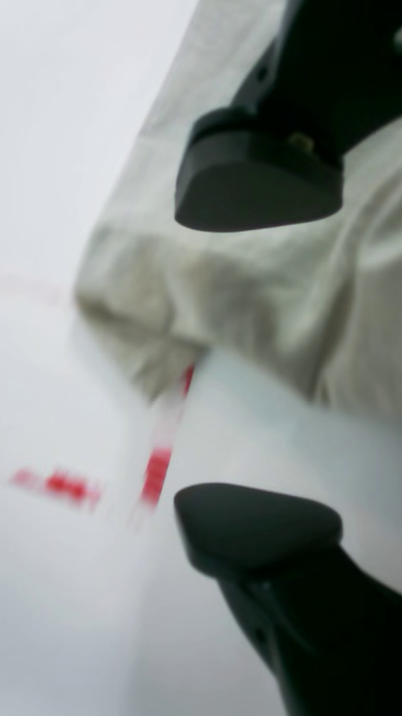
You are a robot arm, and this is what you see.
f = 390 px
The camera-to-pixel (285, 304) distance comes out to one hundred forty-four millimetres.
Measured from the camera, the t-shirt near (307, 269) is one hundred forty-two millimetres away.
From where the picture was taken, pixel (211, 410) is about one hundred fifty-five millimetres away.
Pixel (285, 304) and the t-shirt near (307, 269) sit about fifteen millimetres from each other.
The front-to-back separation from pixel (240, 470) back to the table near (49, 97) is twenty-five millimetres.
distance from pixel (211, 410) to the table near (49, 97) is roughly one hundred fifty-eight millimetres
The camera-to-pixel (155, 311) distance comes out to one hundred fifty-seven millimetres.
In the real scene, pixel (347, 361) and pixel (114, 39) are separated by one hundred seventy millimetres, point to point.
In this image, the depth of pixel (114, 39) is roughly one hundred sixty-eight millimetres.
